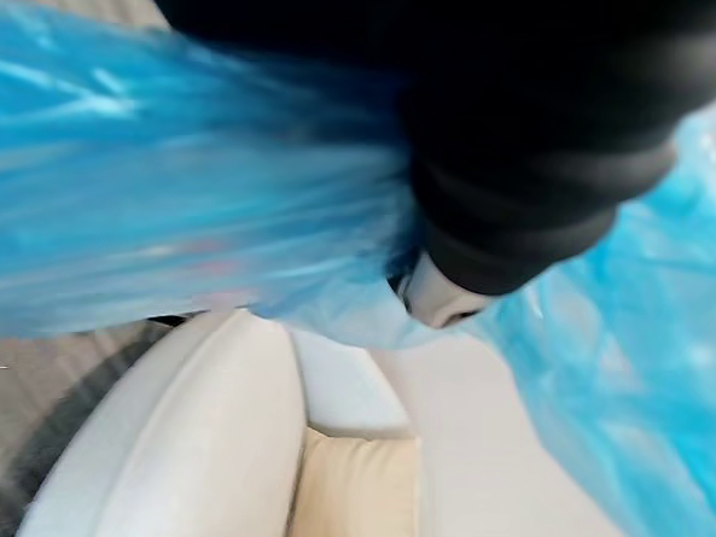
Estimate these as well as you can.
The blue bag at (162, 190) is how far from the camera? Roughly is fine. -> 12 cm
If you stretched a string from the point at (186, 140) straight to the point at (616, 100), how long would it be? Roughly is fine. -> 11 cm
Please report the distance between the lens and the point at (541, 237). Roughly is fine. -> 9 cm
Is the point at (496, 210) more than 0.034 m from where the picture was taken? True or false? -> True
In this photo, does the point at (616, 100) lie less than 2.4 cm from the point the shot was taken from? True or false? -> False
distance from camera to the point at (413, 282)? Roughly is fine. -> 13 cm
